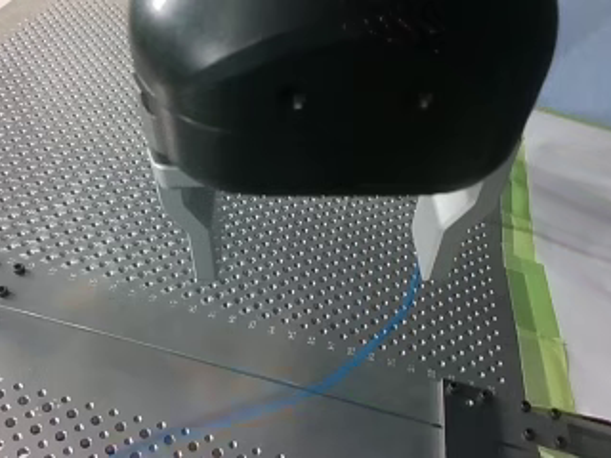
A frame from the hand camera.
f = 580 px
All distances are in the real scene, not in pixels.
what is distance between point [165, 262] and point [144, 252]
around 2.5 cm
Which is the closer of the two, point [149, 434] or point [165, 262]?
point [149, 434]
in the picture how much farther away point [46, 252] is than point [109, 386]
around 9.0 cm
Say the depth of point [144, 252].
around 59.4 cm
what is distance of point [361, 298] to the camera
around 61.6 cm
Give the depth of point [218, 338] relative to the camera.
around 53.7 cm
